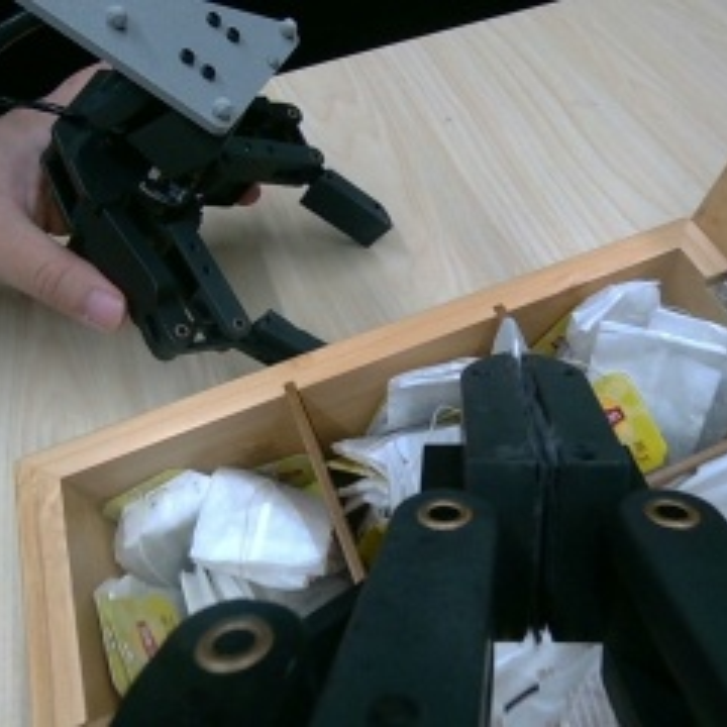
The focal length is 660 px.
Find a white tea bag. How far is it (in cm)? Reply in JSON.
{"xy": [159, 519], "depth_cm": 19.6}
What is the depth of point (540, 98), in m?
0.39
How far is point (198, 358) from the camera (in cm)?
29.3
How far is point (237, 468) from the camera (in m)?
0.21
